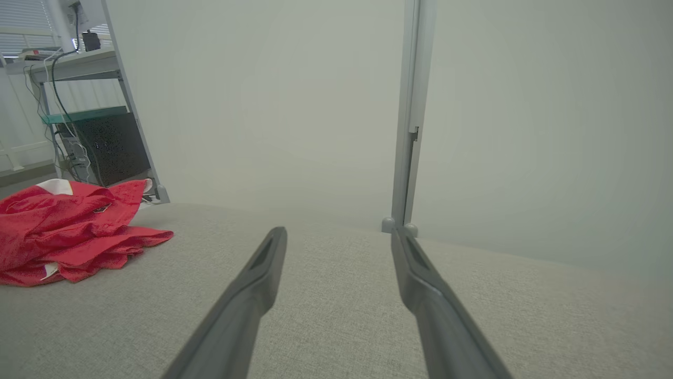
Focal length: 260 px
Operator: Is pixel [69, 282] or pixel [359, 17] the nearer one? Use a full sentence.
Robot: Between pixel [359, 17] and pixel [69, 282], the nearer to the camera turns out to be pixel [69, 282].
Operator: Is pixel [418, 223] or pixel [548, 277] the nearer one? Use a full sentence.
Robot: Between pixel [548, 277] and pixel [418, 223], the nearer to the camera turns out to be pixel [548, 277].
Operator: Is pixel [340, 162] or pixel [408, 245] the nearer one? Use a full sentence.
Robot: Between pixel [408, 245] and pixel [340, 162], the nearer to the camera turns out to be pixel [408, 245].
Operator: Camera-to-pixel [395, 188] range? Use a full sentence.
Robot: Measured from the camera, pixel [395, 188] is 725 mm away.
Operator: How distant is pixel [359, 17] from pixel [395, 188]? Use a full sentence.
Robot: As the crow flies, pixel [395, 188] to pixel [359, 17] is 418 mm.
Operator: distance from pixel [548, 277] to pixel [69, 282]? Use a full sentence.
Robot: Between pixel [548, 277] and pixel [69, 282], the distance is 641 mm.
